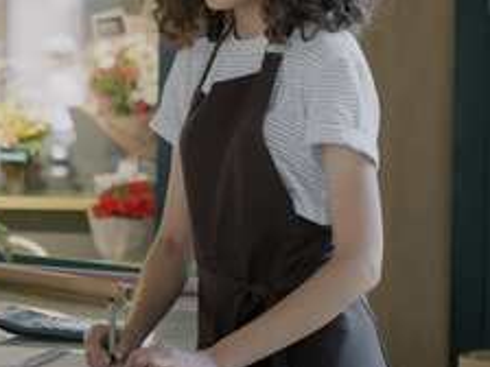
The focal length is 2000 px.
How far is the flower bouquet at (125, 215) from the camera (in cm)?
535.2
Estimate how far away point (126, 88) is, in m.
5.348
